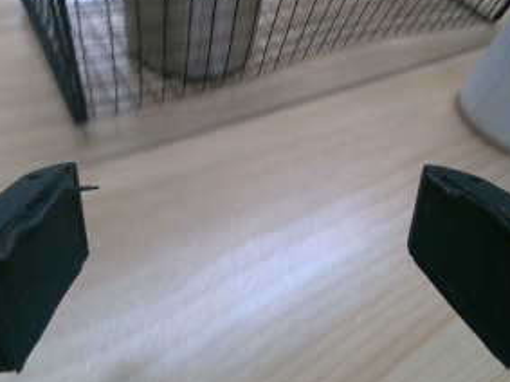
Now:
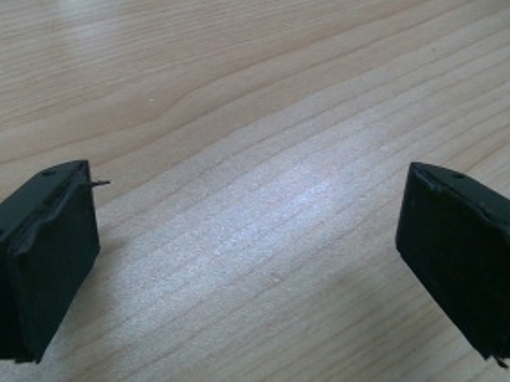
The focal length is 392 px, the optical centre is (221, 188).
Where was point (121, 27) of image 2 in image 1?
[150, 202]
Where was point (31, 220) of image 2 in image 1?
on the gripper
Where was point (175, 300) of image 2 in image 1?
out of view
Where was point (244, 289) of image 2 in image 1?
out of view
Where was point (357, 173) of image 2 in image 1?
[335, 343]
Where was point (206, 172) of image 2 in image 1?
[214, 341]
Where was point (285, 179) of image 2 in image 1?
[277, 348]
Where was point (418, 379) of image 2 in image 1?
out of view
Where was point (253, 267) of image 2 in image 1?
out of view
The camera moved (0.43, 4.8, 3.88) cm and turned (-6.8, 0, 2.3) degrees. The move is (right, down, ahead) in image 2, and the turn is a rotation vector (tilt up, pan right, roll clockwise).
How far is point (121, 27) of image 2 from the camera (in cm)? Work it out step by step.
In image 1: (150, 202)
Lens distortion: small
Without the rotation = (150, 202) rotated by (6.8, 0, -2.3) degrees = (150, 158)
Disparity in y = 158 − 27 = 131 px
Pixels from centre = 158 − 188 = -30 px
Depth = (focal length × move down − pixels from centre × move ahead) ÷ disparity = (392 × 4.8 − (-30) × 3.88) ÷ 131 = (1881.6 − (-116.4)) ÷ 131 = 1998 ÷ 131 = 15.3 cm
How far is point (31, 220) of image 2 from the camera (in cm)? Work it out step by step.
In image 1: it moves with the camera, so can't triangulate
Estimated depth ≈ 7.0 cm
